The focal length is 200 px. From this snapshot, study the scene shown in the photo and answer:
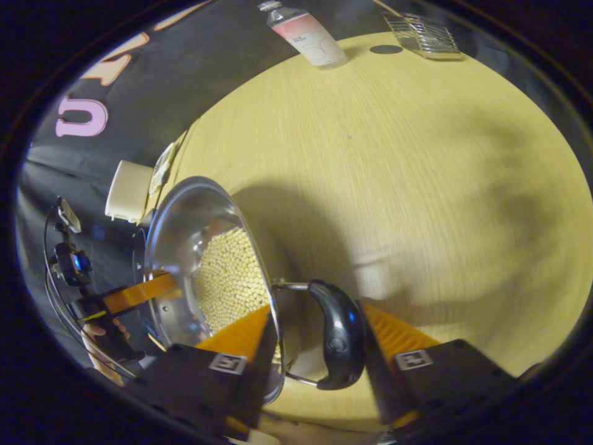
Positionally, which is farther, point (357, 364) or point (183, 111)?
point (183, 111)

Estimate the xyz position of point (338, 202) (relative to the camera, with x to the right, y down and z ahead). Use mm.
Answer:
(38, -21, 178)

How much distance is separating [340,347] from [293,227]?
0.140 meters

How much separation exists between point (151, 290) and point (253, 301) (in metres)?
0.166

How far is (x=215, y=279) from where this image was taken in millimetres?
248

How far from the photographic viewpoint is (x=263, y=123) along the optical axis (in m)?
0.266

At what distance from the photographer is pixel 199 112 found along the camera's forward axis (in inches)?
16.95

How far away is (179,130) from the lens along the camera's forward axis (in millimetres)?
481

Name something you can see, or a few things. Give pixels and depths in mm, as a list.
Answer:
- pot [188,228]: 263 mm

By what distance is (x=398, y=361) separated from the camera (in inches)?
2.08

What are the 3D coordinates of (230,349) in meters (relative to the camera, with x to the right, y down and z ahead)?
(-0.034, 0.070, 0.075)

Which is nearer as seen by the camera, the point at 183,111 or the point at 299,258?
the point at 299,258

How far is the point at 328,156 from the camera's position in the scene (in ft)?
0.632

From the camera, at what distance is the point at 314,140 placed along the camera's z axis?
0.675ft

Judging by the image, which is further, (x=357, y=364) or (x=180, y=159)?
(x=180, y=159)

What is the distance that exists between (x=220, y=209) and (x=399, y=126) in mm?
229

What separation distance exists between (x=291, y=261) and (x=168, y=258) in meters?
0.214

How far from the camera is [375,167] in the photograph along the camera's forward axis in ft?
0.535
